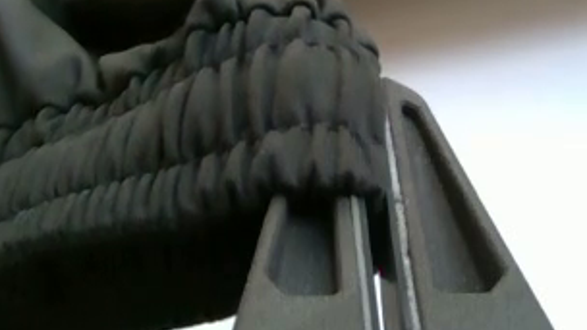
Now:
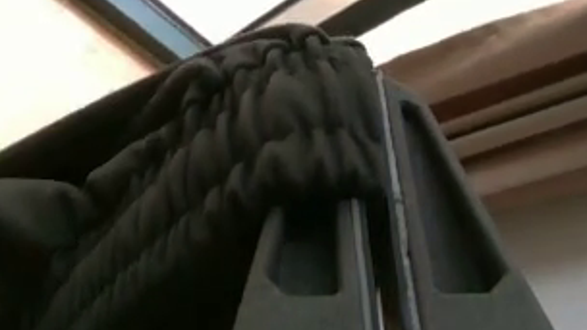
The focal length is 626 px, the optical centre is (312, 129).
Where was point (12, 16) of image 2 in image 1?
out of view
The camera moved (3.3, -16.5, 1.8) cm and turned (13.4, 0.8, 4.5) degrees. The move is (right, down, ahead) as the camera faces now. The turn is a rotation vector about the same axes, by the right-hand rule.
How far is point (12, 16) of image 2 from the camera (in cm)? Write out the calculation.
In image 1: out of view, so can't triangulate
Depth ≈ 124.2 cm
